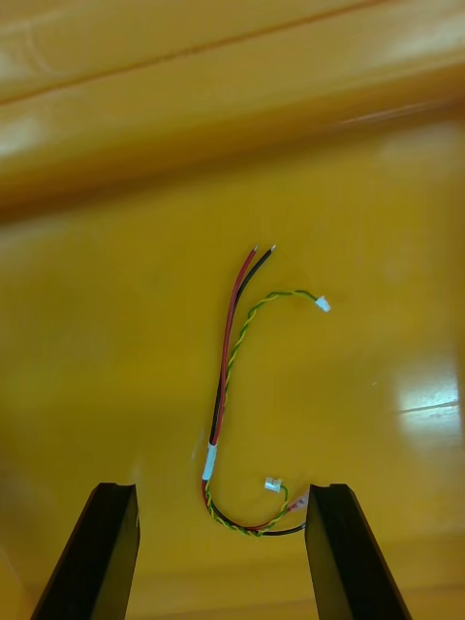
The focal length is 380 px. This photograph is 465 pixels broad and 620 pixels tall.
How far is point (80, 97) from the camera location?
91 mm

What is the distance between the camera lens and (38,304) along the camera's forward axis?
17.5 centimetres

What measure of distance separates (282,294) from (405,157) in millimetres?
73

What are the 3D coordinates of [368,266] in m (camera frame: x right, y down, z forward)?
(0.062, -0.018, 0.165)

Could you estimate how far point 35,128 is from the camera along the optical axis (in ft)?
0.308

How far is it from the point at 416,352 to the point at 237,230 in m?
0.101

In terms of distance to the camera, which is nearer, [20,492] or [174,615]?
[20,492]

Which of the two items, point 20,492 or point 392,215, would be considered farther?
point 20,492

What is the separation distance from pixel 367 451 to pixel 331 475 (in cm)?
2.3

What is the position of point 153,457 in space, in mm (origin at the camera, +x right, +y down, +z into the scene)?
(-38, 79, 204)

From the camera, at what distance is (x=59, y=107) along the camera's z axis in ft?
0.301

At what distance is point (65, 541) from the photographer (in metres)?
0.228

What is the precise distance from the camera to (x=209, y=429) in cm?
19.7

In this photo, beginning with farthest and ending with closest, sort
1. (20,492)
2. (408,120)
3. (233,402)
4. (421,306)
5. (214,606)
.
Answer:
1. (214,606)
2. (20,492)
3. (233,402)
4. (421,306)
5. (408,120)

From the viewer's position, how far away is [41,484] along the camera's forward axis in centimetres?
21.3

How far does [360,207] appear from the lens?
156 mm

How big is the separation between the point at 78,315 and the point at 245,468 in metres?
0.117
